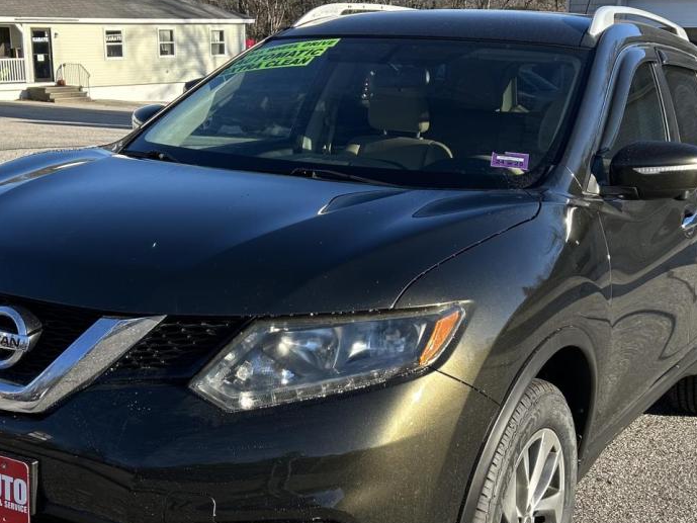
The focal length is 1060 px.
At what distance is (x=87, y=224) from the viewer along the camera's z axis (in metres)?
2.77

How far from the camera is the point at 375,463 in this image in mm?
2297

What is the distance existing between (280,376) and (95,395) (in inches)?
16.4

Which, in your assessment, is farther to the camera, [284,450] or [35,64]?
[35,64]

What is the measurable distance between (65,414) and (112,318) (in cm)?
24

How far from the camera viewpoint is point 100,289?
2.44 metres

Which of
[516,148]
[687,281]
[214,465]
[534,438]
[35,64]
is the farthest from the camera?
[35,64]

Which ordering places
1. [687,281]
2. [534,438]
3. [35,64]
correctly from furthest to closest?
[35,64] → [687,281] → [534,438]

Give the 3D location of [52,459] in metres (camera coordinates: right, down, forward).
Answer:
(-0.66, 0.44, 2.32)

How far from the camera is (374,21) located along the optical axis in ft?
14.3

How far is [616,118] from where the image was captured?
3657mm

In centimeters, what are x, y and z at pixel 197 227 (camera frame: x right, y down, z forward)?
(-39, -9, 273)

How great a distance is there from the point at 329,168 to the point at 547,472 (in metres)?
1.19

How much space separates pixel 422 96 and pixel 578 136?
0.61m

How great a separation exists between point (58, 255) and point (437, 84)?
1.71m

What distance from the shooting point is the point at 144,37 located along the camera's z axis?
1709 inches

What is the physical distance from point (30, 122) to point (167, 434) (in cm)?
2242

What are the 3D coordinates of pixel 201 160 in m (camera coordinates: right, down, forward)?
(-0.51, -0.35, 3.68)

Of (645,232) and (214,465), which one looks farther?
(645,232)

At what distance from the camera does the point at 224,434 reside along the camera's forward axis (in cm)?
226

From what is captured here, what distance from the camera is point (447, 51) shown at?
3956 millimetres

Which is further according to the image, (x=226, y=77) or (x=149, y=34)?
(x=149, y=34)

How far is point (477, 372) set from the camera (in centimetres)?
251
